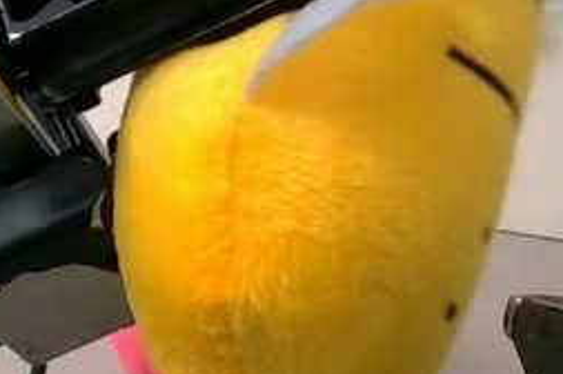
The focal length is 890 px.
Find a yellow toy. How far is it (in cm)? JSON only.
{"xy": [305, 201], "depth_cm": 10.0}
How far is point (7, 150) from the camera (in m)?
0.13
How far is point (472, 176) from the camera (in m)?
0.11
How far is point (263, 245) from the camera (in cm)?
10.1
